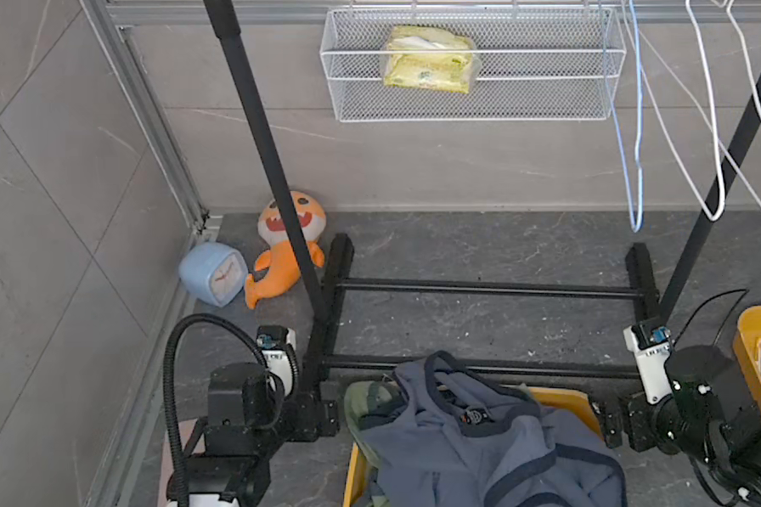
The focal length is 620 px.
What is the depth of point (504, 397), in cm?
86.5
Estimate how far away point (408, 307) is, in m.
1.09
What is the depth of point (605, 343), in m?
1.04
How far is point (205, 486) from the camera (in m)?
0.58
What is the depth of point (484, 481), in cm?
70.0
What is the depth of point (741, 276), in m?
1.13
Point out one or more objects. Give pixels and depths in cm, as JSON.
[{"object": "yellow tissue pack", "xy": [418, 56], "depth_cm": 87.9}, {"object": "white wire mesh basket", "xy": [400, 64], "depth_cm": 88.2}]
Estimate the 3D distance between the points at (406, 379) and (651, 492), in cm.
38.4
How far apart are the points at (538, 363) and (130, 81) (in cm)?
81.1
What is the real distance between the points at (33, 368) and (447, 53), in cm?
70.1
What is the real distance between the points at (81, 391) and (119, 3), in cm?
57.9
